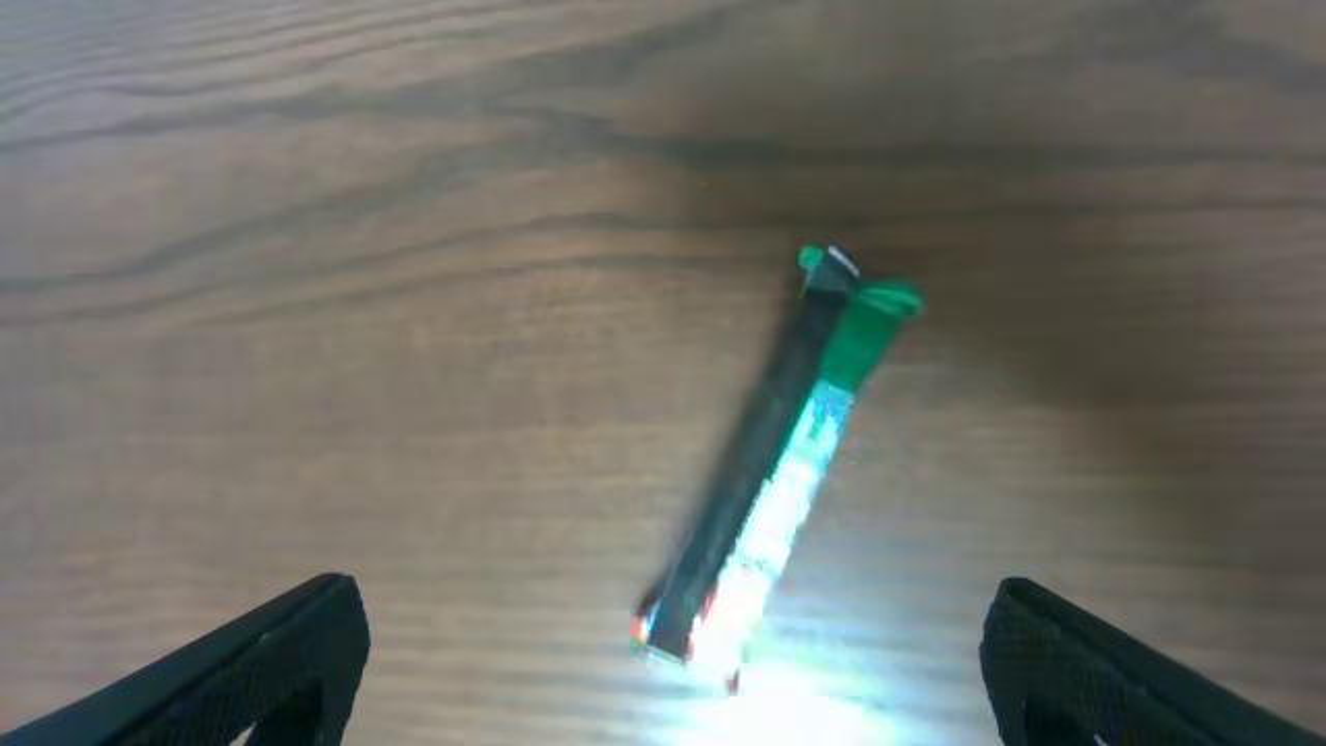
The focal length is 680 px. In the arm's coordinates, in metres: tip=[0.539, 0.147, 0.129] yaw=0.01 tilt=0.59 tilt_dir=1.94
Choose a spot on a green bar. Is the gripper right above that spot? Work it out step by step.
Green bar: pixel (777, 461)
Going straight down, the gripper lands at: (754, 512)
Gap right in the picture: about 0.007 m
Gap up in the picture: about 0.017 m
Picture right, in the arm's axes = (cos(yaw), sin(yaw)) = (cos(0.01), sin(0.01)) = (1.000, 0.010)
Picture up, in the arm's axes = (-sin(yaw), cos(yaw)) = (-0.010, 1.000)
Move = gap right * picture right + gap up * picture up = 0.007 * (1.000, 0.010) + 0.017 * (-0.010, 1.000) = (0.007, 0.017) m
Goal = tip + move = (0.539, 0.147) + (0.007, 0.017) = (0.546, 0.164) m
Length of the move = sqrt(0.007^2 + 0.017^2) = 0.018 m
Lined up (within 0.02 m)? 0.018 < 0.02, so yes
